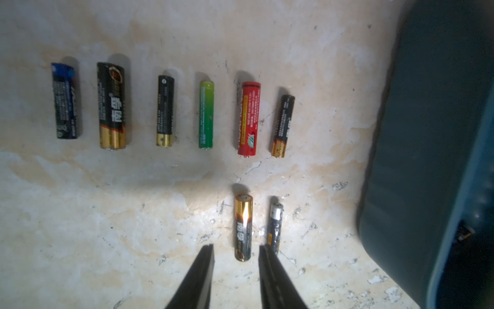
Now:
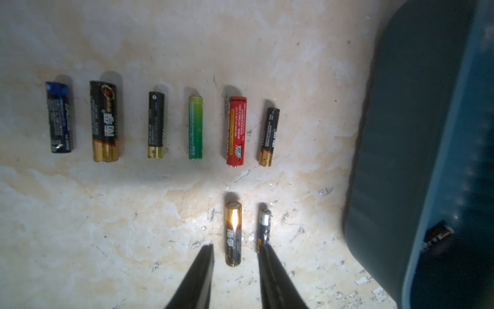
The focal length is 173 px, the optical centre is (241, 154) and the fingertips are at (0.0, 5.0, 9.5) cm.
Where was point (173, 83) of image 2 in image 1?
[184, 68]
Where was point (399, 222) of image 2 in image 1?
[428, 217]
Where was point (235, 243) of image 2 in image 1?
[245, 237]
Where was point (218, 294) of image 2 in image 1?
[226, 290]
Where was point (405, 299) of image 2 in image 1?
[430, 299]
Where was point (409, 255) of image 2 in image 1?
[440, 253]
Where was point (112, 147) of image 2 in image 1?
[119, 133]
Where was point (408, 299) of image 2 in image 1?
[434, 299]
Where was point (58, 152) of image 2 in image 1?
[64, 137]
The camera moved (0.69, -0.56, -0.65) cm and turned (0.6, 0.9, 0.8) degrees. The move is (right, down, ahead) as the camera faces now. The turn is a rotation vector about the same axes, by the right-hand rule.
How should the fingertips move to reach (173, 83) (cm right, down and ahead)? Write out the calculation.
Same point in image 1: (184, 68)
Lens distortion: small
With the camera's turn undone = (184, 68) rotated by (-0.6, -0.9, -0.8) degrees = (180, 71)
Shift in y = 71 − 83 = -12 px
Pixels from centre = 71 − 154 = -83 px
Depth = (focal length × move down − pixels from centre × move ahead) ÷ shift = (173 × (-0.56) − (-83) × (-0.65)) ÷ (-12) = (-96.88 − 53.95) ÷ (-12) = -150.83 ÷ (-12) = 12.6 cm
Right of the camera ≈ -4.9 cm
Down from the camera ≈ -4.9 cm
From the fingertips = (right, down, depth) − fingertips = (-4.9, -4.9, 12.6) − (0.0, 5.0, 9.5) = (-4.9, -9.9, 3.1) cm
Between the fingers? no
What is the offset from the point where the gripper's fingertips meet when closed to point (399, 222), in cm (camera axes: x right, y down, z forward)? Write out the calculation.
Same point in image 1: (428, 217)
Lens distortion: small
With the camera's turn undone = (428, 217) rotated by (-0.6, -0.9, -0.8) degrees = (424, 215)
Shift in x = 424 − 399 = 25 px
Pixels from centre = 424 − 241 = 183 px
Depth = (focal length × move right − pixels from centre × move ahead) ÷ shift = (173 × 0.69 − 183 × (-0.65)) ÷ 25 = (119.37 − (-118.95)) ÷ 25 = 238.32 ÷ 25 = 9.5 cm
Right of the camera ≈ 8.8 cm
Down from the camera ≈ 3.5 cm
From the fingertips = (right, down, depth) − fingertips = (8.8, 3.5, 9.5) − (0.0, 5.0, 9.5) = (8.8, -1.5, 0.0) cm
Between the fingers? no
